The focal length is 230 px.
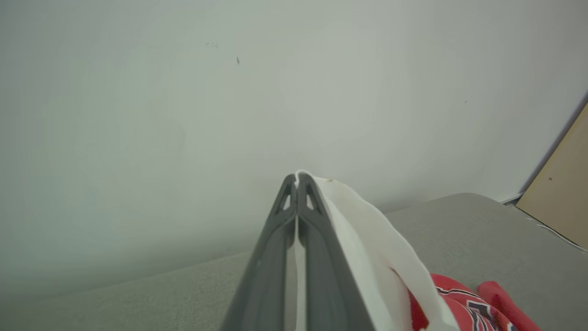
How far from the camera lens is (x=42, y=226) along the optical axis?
291mm

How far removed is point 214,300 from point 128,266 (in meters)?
0.225

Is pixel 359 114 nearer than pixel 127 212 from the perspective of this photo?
No

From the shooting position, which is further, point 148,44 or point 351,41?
point 351,41

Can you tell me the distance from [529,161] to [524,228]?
713mm

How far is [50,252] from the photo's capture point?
0.312 metres

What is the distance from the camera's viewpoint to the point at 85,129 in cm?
26.1

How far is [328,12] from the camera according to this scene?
0.304m

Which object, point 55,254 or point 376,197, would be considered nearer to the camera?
point 55,254

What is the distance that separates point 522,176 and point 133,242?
1380 millimetres

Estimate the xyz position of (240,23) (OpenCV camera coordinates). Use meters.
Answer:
(-0.061, -0.166, 0.272)

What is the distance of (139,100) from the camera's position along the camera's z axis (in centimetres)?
27.0

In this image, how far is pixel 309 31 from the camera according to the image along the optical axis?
0.307 m

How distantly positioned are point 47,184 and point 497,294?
0.578 m

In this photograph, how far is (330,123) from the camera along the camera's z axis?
0.396 meters

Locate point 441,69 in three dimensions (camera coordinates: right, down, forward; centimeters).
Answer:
(30.2, -18.1, 43.9)

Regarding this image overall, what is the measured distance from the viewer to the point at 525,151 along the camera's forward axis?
0.805m

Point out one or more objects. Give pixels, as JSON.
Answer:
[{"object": "white cloth", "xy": [362, 229]}, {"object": "tan board", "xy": [561, 198]}]
